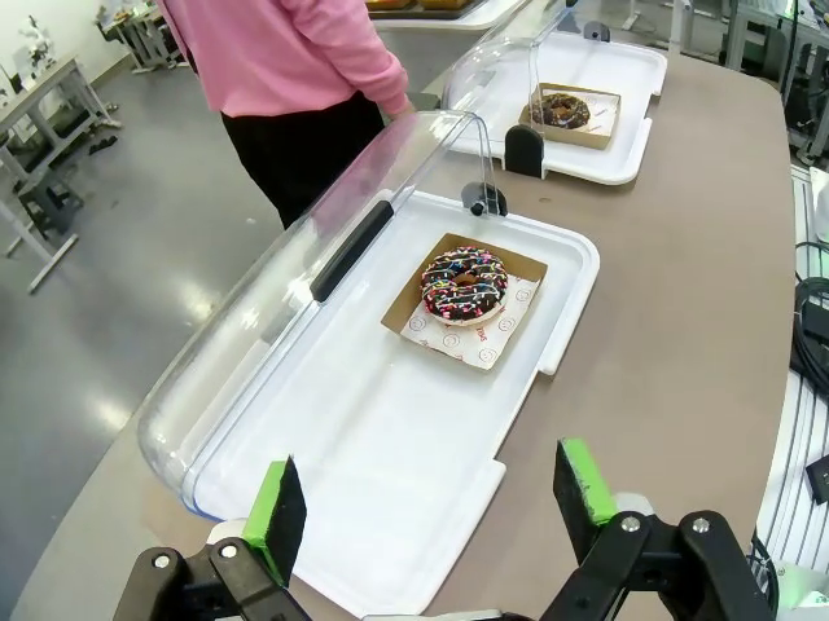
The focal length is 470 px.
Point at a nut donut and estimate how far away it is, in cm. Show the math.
Pixel: (464, 281)
Edges: (421, 285), (507, 285)
Span in pixels = 507 - 421 = 86 px
Physical span: about 9.0 cm
Depth = focal length * physical span / span in pixels = 470 * 9.0 / 86 = 49.2 cm
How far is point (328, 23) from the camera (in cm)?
56.2
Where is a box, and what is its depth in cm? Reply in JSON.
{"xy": [476, 346], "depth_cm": 47.0}
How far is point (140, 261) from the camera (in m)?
2.213
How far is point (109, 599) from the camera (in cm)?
120.8
